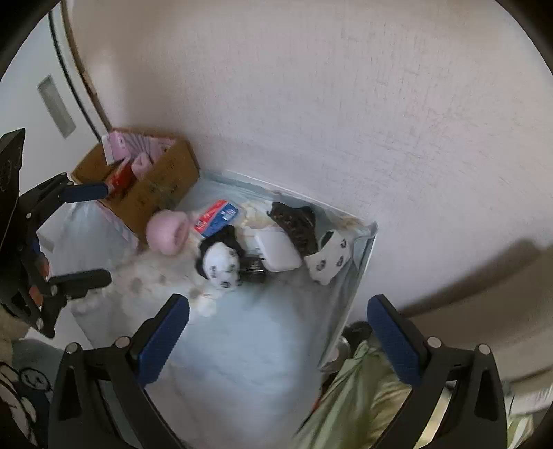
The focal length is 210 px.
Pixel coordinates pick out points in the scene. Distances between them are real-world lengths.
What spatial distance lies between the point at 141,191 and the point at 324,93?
10.39 inches

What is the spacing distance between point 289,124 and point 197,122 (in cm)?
15.0

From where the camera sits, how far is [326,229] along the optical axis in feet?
0.963

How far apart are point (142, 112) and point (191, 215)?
0.760 ft

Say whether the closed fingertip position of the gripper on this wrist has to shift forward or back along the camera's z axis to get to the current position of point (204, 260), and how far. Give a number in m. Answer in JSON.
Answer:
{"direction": "forward", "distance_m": 0.091}

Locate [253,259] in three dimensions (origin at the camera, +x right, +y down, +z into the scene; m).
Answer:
(-0.030, 0.034, 0.255)

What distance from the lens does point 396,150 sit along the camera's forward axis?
0.162m

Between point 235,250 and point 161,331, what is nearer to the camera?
point 161,331

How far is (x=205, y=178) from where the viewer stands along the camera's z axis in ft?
1.191

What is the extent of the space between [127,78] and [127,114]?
10.2 cm

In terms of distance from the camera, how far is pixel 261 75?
16.7 centimetres

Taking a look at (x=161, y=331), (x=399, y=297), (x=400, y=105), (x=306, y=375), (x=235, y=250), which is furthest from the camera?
(x=399, y=297)

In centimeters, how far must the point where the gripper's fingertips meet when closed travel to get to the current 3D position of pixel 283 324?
13.3

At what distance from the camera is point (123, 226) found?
0.900 feet

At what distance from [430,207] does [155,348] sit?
0.827 feet

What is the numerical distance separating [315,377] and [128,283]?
0.303m

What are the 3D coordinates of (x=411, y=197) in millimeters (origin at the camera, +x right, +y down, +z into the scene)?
(141, -36, 190)

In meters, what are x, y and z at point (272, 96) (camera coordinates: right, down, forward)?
(-0.005, -0.136, 0.184)

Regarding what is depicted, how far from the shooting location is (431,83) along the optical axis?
0.095m

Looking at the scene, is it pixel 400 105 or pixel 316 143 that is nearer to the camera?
pixel 400 105

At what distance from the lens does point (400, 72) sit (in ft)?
0.340

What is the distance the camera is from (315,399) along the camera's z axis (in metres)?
0.186

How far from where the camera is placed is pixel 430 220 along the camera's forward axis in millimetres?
194

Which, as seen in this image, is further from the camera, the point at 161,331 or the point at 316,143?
the point at 316,143

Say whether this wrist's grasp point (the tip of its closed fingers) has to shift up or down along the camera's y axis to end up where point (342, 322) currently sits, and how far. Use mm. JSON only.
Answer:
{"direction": "down", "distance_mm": 69}

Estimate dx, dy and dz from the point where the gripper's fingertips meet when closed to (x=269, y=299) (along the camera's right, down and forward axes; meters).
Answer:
(-0.011, 0.048, 0.127)

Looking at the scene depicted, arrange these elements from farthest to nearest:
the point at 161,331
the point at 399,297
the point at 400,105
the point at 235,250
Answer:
1. the point at 399,297
2. the point at 235,250
3. the point at 400,105
4. the point at 161,331
